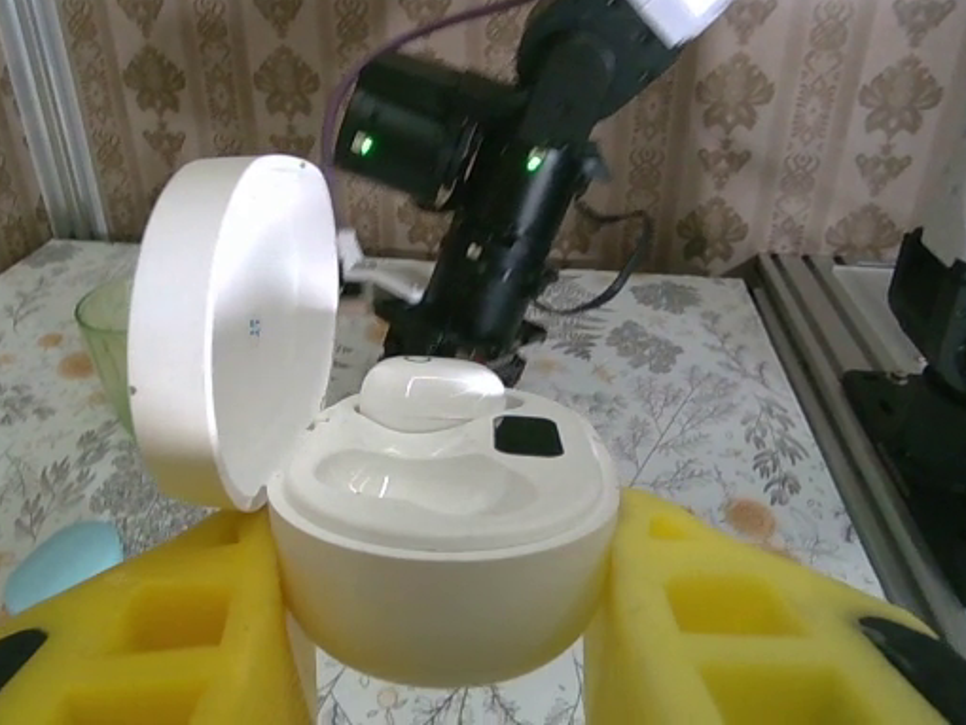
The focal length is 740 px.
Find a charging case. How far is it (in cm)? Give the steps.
Position in the image: (444, 536)
Edge pixels: (142, 243), (569, 643)
Size in pixels = √((569 − 142)² + (643 − 243)²) = 585 px
Real size ≈ 5.6 cm
Distance from the camera = focal length × real size / size in pixels = 740 × 5.6 / 585 = 7.1 cm
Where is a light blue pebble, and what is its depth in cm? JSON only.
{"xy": [82, 549], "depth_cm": 37.5}
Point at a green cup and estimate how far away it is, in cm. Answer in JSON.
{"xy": [103, 313], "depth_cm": 48.1}
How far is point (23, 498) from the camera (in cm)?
44.3
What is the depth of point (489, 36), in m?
0.675
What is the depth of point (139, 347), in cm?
6.6
